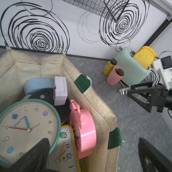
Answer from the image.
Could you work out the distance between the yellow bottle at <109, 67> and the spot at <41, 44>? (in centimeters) I'd say 41.7 centimeters.
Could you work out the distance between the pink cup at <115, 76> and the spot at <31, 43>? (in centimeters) I'd say 49.1 centimeters.
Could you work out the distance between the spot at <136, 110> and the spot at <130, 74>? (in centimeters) I'd say 21.3 centimeters.
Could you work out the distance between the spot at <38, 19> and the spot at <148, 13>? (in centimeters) I'd say 63.7 centimeters.
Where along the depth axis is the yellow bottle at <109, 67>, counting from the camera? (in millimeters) Estimated at 598 millimeters.
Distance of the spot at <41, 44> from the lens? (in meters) I'd estimate 0.571 meters.
